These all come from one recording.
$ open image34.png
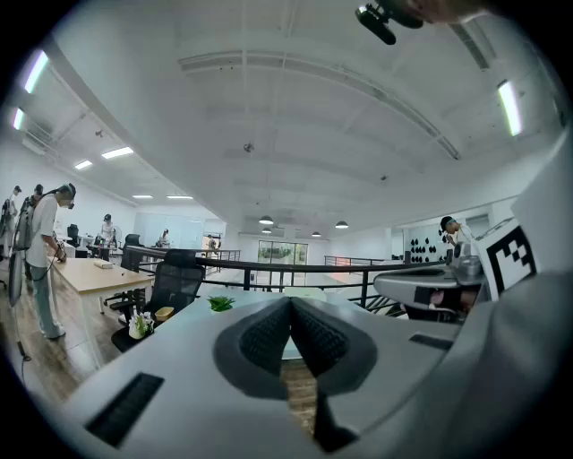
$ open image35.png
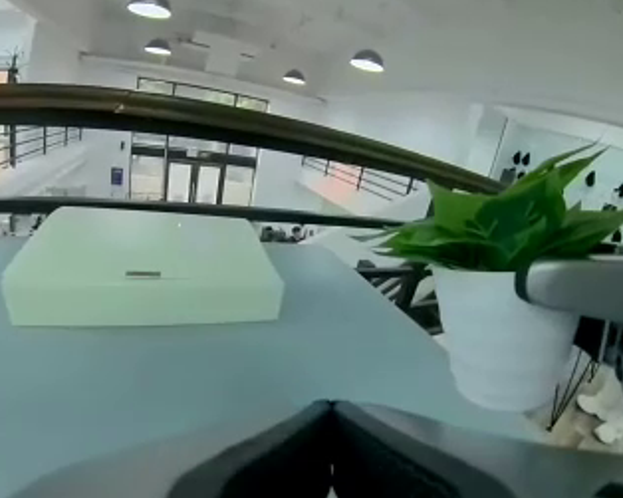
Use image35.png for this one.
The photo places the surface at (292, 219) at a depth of 78cm.
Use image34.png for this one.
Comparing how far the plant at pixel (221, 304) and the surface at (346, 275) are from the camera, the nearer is the plant at pixel (221, 304).
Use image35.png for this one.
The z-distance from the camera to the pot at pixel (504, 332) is 15cm.
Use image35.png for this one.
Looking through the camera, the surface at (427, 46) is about 412cm away.
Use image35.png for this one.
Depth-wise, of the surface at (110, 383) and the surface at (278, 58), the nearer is the surface at (110, 383).
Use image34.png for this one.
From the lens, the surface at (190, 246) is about 474cm away.
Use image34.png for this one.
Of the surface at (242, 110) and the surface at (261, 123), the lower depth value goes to the surface at (242, 110).
